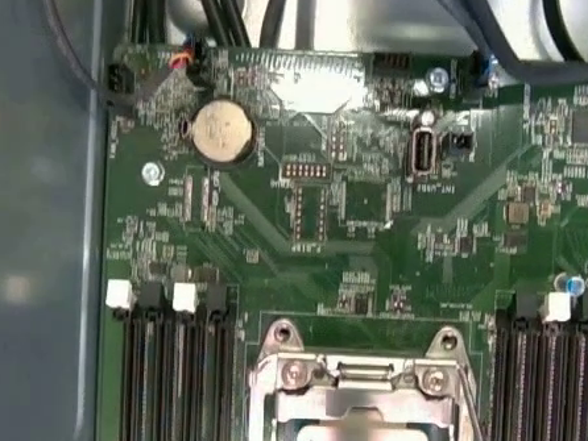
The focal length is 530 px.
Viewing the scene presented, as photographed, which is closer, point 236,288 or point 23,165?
point 23,165

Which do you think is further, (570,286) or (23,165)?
(570,286)

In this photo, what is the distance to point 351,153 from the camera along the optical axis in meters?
0.178

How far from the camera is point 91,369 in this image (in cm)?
17.5

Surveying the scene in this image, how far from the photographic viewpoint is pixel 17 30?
0.452 ft

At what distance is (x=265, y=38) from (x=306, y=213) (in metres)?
0.068

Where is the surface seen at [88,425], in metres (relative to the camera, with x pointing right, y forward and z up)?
(-0.069, 0.173, -0.069)

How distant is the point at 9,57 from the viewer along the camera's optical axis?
13.5 centimetres

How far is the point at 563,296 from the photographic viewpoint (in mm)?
152

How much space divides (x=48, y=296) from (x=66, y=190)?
33mm

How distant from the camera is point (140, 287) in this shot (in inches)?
7.00

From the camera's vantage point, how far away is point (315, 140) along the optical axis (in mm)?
179

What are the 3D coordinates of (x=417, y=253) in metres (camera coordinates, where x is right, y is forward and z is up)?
(0.041, 0.174, -0.011)

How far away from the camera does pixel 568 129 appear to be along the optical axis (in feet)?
0.571

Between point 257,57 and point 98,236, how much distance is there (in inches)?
3.19

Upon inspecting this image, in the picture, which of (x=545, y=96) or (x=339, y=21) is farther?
(x=339, y=21)

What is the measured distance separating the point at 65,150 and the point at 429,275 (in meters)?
0.121

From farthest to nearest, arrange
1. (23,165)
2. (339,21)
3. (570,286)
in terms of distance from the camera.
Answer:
(339,21) → (570,286) → (23,165)

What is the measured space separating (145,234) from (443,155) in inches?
4.07

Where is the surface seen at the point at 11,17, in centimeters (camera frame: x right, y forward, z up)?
(-6.9, 13.5, 4.9)

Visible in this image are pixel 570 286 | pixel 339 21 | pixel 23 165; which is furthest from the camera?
pixel 339 21

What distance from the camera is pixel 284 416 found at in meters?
0.166

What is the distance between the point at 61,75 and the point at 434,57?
0.385ft
